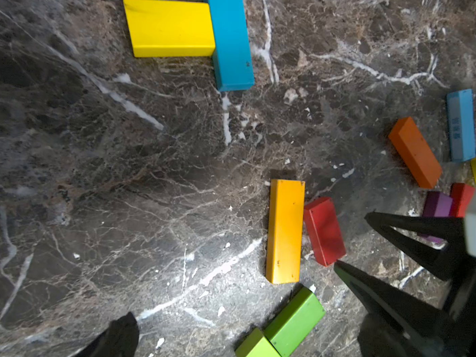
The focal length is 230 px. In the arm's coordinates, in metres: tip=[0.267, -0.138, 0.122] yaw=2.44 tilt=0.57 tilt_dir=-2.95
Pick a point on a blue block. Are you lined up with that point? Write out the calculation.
Blue block: pixel (232, 56)
Going straight down, the gripper lands at: (197, 255)
Gap right in the image ~ 0.027 m
Gap up in the image ~ 0.152 m
Image right, in the arm's axes = (cos(yaw), sin(yaw)) = (cos(2.44), sin(2.44)) = (-0.764, 0.645)
Image up, in the arm's axes = (-sin(yaw), cos(yaw)) = (-0.645, -0.764)
Move = gap right * image right + gap up * image up = 0.027 * (-0.764, 0.645) + 0.152 * (-0.645, -0.764) = (-0.119, -0.099) m
Goal = tip + move = (0.267, -0.138) + (-0.119, -0.099) = (0.148, -0.237) m
Length of the move = sqrt((-0.119)**2 + (-0.099)**2) = 0.155 m
Lined up (within 0.02 m)? 0.155 >= 0.02, so no
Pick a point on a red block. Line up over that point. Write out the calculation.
Red block: pixel (320, 216)
Going straight down, the gripper lands at: (197, 255)
Gap right in the image ~ 0.118 m
Gap up in the image ~ 0.026 m
Image right, in the arm's axes = (cos(yaw), sin(yaw)) = (cos(2.44), sin(2.44)) = (-0.764, 0.645)
Image up, in the arm's axes = (-sin(yaw), cos(yaw)) = (-0.645, -0.764)
Move = gap right * image right + gap up * image up = 0.118 * (-0.764, 0.645) + 0.026 * (-0.645, -0.764) = (-0.107, 0.056) m
Goal = tip + move = (0.267, -0.138) + (-0.107, 0.056) = (0.160, -0.082) m
Length of the move = sqrt((-0.107)**2 + 0.056**2) = 0.121 m
Lined up before moving (within 0.02 m)? 0.121 >= 0.02, so no
